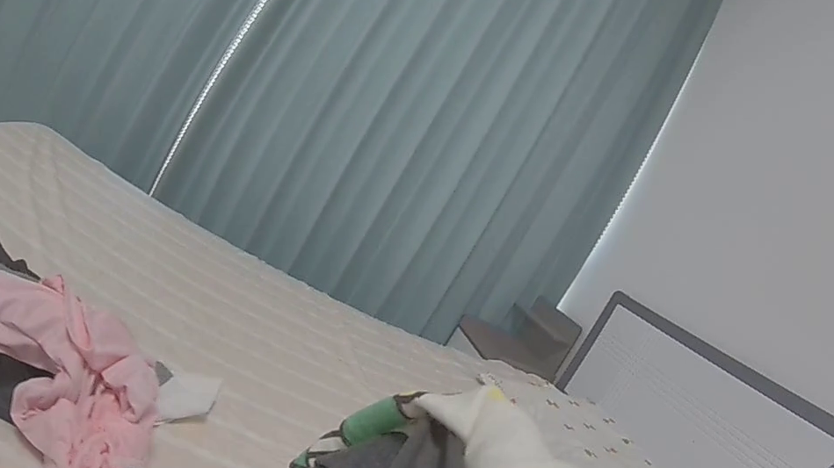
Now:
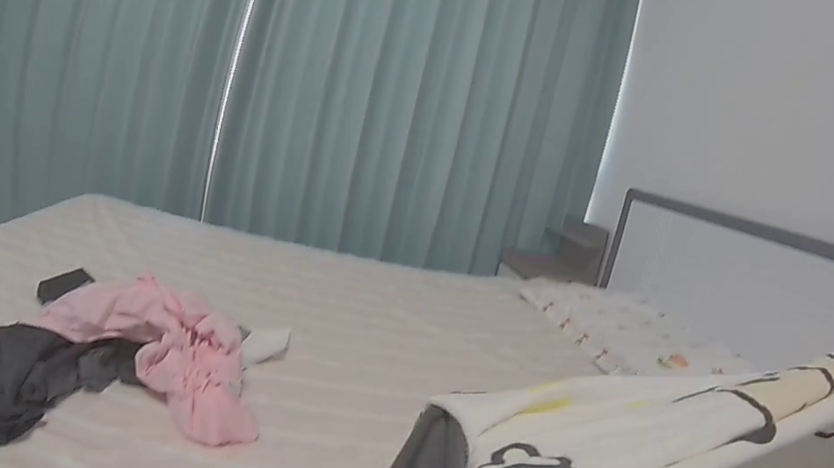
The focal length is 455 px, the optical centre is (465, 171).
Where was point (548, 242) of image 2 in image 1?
[512, 320]
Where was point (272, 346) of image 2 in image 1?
[195, 403]
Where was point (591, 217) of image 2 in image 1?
[565, 306]
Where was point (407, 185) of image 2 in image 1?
[386, 221]
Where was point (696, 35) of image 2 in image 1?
[731, 153]
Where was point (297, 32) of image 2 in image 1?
[321, 21]
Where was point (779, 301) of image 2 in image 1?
[759, 460]
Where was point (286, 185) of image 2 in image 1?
[256, 182]
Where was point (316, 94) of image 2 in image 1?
[320, 94]
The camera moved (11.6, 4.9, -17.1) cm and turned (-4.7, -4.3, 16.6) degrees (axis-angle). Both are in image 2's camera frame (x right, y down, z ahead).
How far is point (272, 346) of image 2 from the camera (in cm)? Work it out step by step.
Match in image 1: (195, 403)
Lens distortion: too large to triangulate
Depth by eye ≈ 76.2 cm
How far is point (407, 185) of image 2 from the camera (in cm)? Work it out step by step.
Match in image 1: (386, 221)
Lens distortion: small
With the camera's turn undone = (386, 221) rotated by (4.7, 4.3, -16.6) degrees = (433, 199)
Parallax in x = 433 − 407 = 26 px
Pixels from centre = 433 − 465 = -32 px
Depth = (focal length × move right − pixels from centre × move ahead) ÷ parallax = (455 × 11.6 − (-32) × (-17.1)) ÷ 26 = (5278 − 547.2) ÷ 26 = 4730.8 ÷ 26 = 182.0 cm
